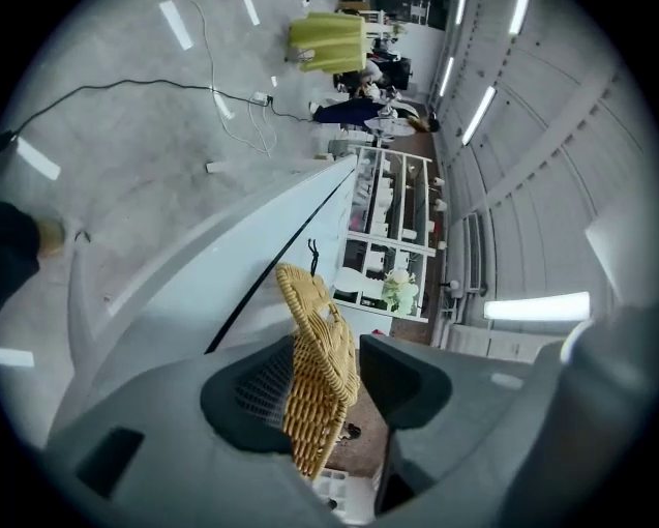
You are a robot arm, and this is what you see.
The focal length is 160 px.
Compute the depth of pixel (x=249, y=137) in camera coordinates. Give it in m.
About 0.84 m.

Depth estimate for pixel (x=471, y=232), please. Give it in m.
About 2.01 m.

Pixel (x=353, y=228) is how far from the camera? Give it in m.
About 2.34 m.

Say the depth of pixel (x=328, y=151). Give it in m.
About 2.52 m.

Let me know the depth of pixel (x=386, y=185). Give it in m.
About 2.50 m.

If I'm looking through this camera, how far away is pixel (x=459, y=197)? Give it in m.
About 2.71 m.

